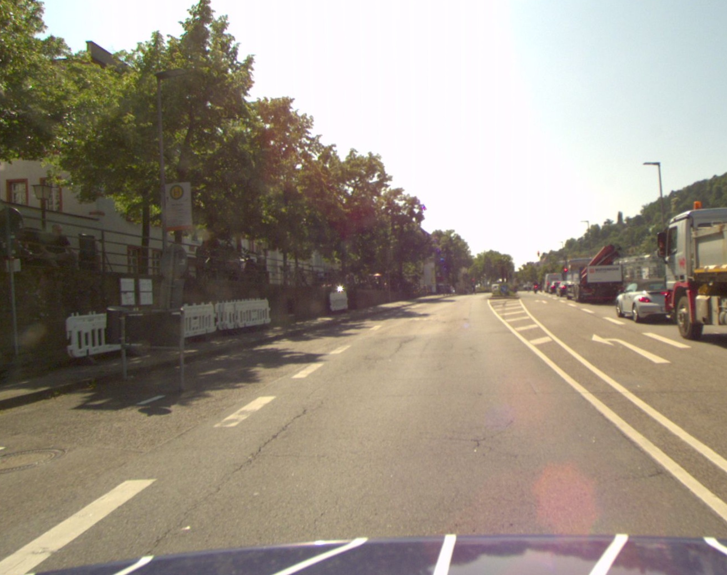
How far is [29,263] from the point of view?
38.0 feet

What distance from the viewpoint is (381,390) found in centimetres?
810

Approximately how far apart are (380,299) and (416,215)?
1408 cm

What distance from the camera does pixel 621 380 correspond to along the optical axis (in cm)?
771

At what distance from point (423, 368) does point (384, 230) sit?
22376mm

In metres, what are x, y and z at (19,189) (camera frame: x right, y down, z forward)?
(-18.90, -5.53, 32.47)

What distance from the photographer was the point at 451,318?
21685mm

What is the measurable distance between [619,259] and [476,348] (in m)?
19.8

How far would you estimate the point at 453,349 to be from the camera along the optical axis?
41.4 ft

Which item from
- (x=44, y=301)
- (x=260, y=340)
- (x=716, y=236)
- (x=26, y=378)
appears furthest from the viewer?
(x=260, y=340)

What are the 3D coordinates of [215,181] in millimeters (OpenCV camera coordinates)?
(-4846, -3641, 18482)

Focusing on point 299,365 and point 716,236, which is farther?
point 299,365

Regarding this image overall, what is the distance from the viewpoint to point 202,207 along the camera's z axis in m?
16.9

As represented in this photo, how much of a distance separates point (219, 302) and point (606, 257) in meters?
21.7

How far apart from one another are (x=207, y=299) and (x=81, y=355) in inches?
202

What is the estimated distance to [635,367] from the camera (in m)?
8.69

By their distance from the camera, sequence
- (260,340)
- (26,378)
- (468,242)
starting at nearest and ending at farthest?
(26,378), (260,340), (468,242)

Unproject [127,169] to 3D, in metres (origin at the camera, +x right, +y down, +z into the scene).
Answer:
(-6.90, -3.57, 16.75)

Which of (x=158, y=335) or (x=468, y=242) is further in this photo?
(x=468, y=242)

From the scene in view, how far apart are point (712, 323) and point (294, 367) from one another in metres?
8.98

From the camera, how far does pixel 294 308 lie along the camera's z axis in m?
22.2

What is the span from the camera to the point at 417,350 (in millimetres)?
12621
